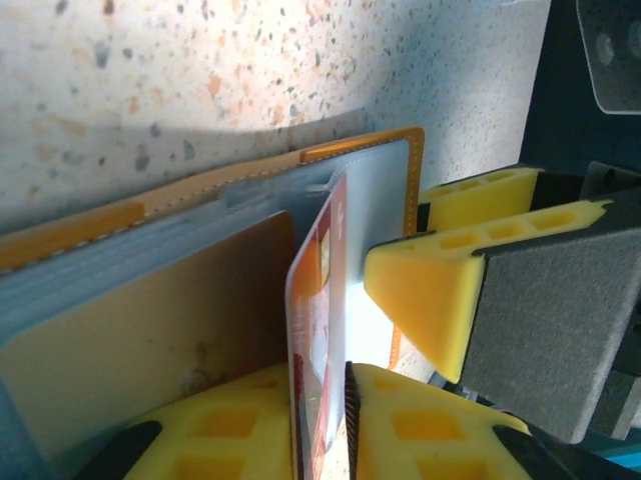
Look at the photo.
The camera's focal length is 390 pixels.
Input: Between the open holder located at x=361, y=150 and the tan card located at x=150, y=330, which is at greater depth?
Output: the open holder
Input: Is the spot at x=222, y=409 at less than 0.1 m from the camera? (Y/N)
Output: Y
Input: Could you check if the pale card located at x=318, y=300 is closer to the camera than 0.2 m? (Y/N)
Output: Y
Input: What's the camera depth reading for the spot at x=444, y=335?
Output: 0.101 m
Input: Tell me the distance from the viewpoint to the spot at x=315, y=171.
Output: 0.100 m
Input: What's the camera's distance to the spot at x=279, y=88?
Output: 0.090 m
